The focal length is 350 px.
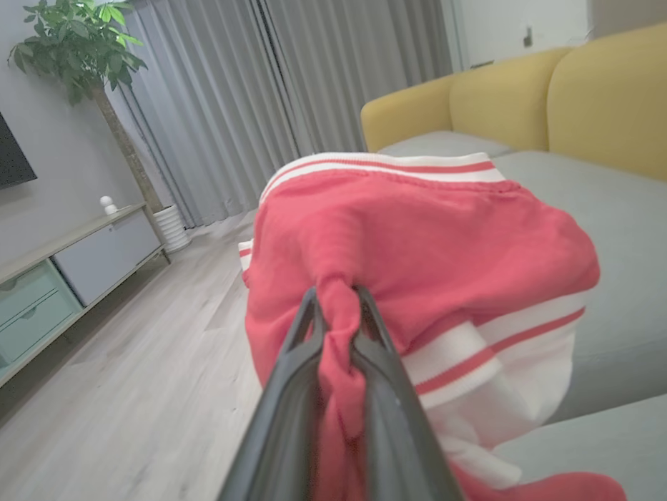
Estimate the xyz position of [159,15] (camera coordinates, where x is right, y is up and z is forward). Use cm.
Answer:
(-151.6, 205.5, 309.2)

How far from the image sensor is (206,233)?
331.8 centimetres

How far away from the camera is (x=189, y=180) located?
359.8 cm

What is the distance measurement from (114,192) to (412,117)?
7.815ft

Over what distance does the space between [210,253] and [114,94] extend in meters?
1.82

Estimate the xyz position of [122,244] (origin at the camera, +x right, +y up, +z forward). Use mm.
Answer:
(-1363, 39, 2256)

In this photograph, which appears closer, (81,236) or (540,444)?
(540,444)

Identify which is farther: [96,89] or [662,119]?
[96,89]

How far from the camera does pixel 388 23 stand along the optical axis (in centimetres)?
311.5

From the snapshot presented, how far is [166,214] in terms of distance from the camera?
9.596 feet

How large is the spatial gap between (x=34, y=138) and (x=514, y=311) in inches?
117.14

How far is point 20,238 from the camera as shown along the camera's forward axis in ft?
6.38

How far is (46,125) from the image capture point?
2.33 m

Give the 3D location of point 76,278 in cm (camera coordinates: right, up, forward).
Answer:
(-136.5, -15.0, 183.3)

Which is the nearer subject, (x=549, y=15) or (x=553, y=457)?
(x=553, y=457)

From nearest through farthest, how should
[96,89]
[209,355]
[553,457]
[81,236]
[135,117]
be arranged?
1. [553,457]
2. [209,355]
3. [81,236]
4. [96,89]
5. [135,117]

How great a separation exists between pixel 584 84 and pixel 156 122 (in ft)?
11.35

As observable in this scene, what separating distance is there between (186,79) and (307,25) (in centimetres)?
120.5

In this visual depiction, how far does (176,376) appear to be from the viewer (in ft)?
4.33

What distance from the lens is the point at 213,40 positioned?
3.17 meters

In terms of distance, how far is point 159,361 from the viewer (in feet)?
4.76

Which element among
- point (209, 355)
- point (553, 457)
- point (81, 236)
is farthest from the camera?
point (81, 236)

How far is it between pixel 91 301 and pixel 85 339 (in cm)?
21.3
